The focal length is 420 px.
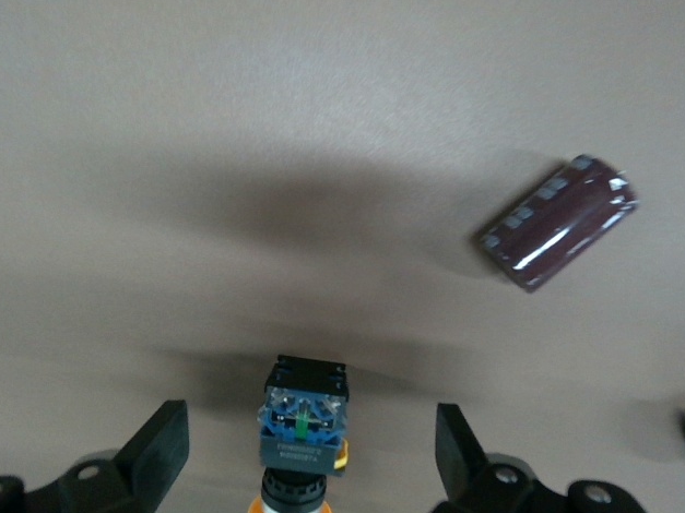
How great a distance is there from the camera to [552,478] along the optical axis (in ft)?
0.689

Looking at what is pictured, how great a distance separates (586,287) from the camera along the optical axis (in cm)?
18.8

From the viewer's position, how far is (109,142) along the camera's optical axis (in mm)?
173

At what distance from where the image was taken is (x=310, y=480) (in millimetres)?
183

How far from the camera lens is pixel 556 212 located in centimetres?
15.7

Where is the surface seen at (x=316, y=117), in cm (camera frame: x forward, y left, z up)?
(17.1, 1.1, 5.6)

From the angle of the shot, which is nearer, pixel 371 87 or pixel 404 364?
pixel 371 87

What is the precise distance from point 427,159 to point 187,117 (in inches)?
3.92

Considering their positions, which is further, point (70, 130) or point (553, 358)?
point (553, 358)

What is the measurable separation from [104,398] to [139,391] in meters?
0.018

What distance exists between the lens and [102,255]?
0.603ft

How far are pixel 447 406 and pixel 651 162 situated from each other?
13.5 centimetres

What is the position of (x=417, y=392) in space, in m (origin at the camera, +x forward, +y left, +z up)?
(0.199, -0.036, -0.064)

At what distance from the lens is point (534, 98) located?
0.170 meters

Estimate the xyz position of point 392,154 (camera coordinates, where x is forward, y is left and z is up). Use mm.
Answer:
(175, -21, 42)

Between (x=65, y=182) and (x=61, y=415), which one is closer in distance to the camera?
(x=65, y=182)

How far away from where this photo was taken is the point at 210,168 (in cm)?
17.6

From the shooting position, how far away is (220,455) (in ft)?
0.680

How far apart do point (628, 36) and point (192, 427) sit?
0.832 feet

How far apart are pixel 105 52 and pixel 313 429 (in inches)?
6.78

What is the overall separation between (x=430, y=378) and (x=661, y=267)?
114mm
